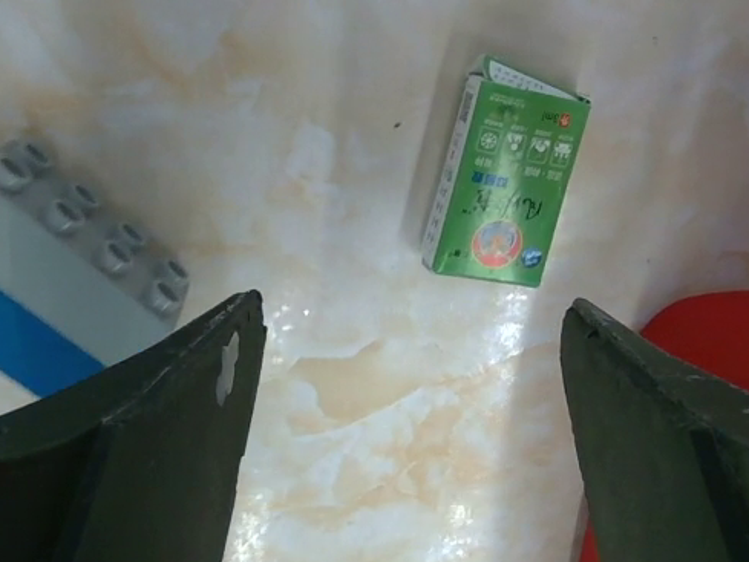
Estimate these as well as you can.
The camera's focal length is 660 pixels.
1. Should the end effector go left or right so it's aligned with the small green box at (x=518, y=129)?
Right.
2. Along the approach direction, how far is the small green box at (x=518, y=129) past the fingertips? Use inches.
Roughly 2.3 in.
